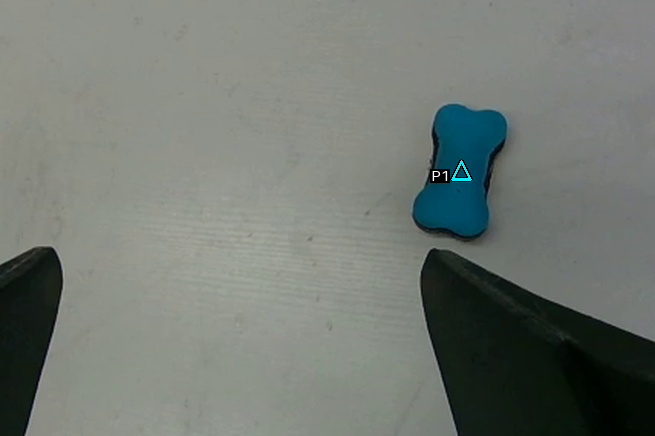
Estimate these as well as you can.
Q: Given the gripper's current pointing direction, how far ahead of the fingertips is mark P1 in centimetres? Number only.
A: 12.6
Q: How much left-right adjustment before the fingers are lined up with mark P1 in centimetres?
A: right by 12.0
